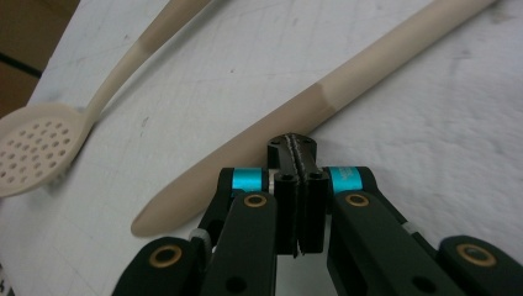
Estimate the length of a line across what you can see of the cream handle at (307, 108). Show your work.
Physical size ≈ 1.3 cm
Endpoints: (298, 95), (318, 123)
Apparent size = √((318 − 298)² + (123 − 95)²) = 34 px
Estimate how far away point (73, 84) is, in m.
0.34
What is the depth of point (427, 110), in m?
0.09
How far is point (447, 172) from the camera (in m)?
0.08
